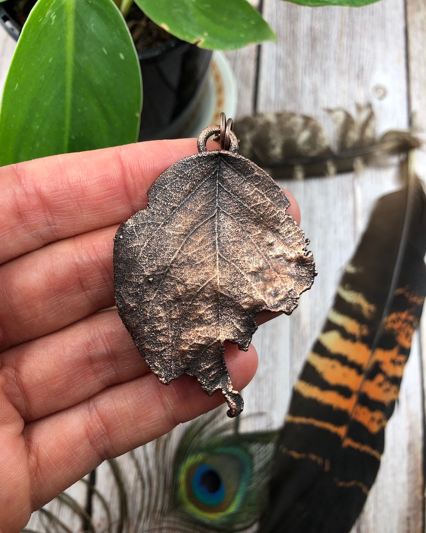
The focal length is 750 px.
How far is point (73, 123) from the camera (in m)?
0.19
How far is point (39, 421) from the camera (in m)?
0.19
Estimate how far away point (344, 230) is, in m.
0.25
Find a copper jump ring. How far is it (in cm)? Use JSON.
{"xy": [227, 134], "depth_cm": 18.3}
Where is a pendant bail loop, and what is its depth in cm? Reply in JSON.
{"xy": [219, 135], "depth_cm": 18.7}
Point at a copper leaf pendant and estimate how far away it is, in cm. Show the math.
Position in the image: (207, 265)
Edges: (169, 382), (233, 134)
Apparent size = √((233 - 169)² + (382 - 134)²) = 256 px
Physical size ≈ 6.0 cm
Depth = focal length · physical size / apparent size = 750 · 6.0 / 256 = 17.6 cm
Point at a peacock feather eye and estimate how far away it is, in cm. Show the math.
Position in the image: (215, 481)
Edges: (185, 505), (248, 455)
Apparent size = √((248 - 185)² + (505 - 455)²) = 80 px
Physical size ≈ 2.4 cm
Depth = focal length · physical size / apparent size = 750 · 2.4 / 80 = 22.5 cm
